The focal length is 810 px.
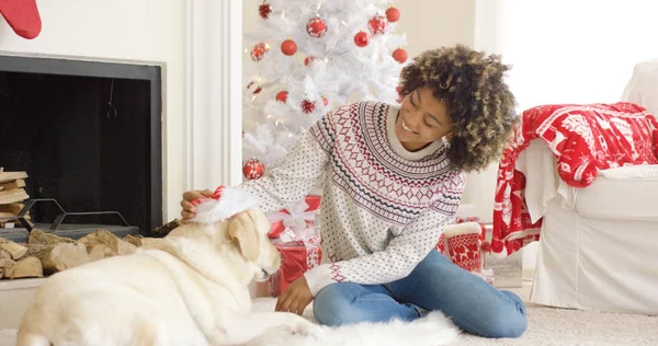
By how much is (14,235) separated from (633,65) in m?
2.87

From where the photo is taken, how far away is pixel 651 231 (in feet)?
8.66

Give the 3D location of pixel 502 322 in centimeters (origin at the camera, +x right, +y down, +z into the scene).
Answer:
(46, 40, 214)

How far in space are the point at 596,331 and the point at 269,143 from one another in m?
1.64

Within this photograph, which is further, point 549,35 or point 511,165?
point 549,35

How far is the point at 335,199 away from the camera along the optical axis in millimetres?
2201

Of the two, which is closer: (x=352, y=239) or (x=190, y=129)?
(x=352, y=239)

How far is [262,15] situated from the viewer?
3.63 meters

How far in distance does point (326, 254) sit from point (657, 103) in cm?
170

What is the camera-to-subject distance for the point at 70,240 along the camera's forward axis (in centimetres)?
251

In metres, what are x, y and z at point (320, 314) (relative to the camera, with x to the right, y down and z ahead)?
(-0.02, 0.37, 2.10)

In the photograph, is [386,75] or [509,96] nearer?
[509,96]

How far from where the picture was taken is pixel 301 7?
365cm

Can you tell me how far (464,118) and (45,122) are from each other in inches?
61.4

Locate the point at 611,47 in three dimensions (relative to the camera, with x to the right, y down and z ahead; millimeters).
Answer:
(1371, -610, 3914)

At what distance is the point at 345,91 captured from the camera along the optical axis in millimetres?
3719

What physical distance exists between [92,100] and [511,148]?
1482 mm

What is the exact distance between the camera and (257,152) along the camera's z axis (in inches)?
137

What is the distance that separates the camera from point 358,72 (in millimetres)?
3703

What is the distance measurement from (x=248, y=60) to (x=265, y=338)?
255 cm

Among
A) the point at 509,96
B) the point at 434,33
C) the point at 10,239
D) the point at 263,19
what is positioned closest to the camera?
the point at 509,96

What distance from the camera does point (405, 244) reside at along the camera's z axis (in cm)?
217

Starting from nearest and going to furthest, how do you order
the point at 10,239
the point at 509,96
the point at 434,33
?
the point at 509,96 → the point at 10,239 → the point at 434,33
